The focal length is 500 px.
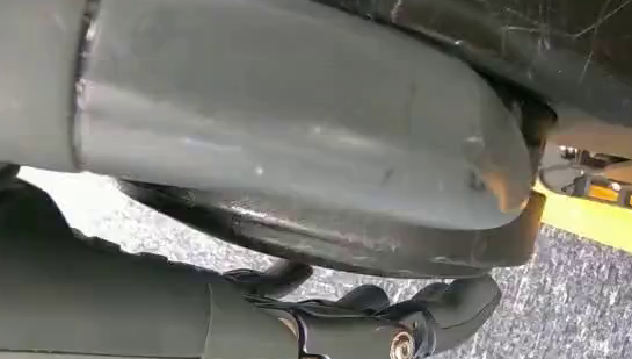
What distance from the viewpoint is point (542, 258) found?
360 millimetres

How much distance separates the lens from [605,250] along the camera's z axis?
1.091ft

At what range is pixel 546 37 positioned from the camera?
0.257ft

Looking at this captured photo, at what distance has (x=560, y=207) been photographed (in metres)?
0.361

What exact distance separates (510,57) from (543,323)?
1.070 feet

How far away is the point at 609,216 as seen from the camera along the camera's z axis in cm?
33.5

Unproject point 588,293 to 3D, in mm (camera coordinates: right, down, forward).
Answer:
(191, 80, 335)

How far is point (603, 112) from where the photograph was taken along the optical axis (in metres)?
0.089

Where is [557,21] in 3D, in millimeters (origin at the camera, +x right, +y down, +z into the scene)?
(39, -26, 78)

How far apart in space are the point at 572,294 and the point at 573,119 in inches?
11.58

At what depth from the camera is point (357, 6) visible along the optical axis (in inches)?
2.96

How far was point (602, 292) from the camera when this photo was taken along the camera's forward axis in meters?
0.329

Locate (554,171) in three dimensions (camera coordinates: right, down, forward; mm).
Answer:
(177, -6, 355)

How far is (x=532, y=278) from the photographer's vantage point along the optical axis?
1.184 ft
